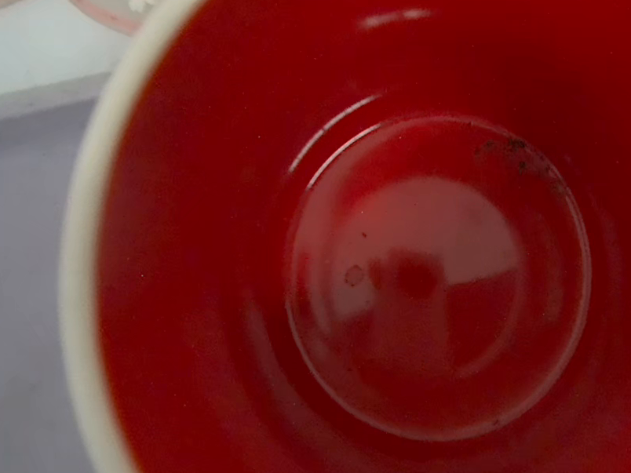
Operator: Tell me how far into the scene the surface at 114,325 sits, measured from the camera. Answer in inches.
Robot: 2.5 inches
Operator: Tell me how far into the scene the surface at 9,114 sits, measured from the camera. Answer in inches.
Robot: 5.8 inches
Operator: Tell me how far into the scene the surface at 136,172 sits, measured from the camera. Answer in inches.
Robot: 2.6 inches
Operator: Tell me how far into the scene the surface at 1,137 sits, measured from the camera. Answer in inches.
Robot: 5.9 inches
Operator: Tell me how far into the scene the surface at 439,245 sits, measured from the camera. Answer in inches.
Robot: 5.0 inches
Operator: Tell me how far into the scene the surface at 4,408 sits, measured from the camera. Answer in inches.
Robot: 5.8 inches
Operator: If I'm looking through this camera, how far away is the surface at 162,19 (inches)?
Robot: 2.4 inches
Operator: Measure how far the surface at 9,114 and the surface at 162,19 are from each other. Answer in inches.
Robot: 3.9 inches
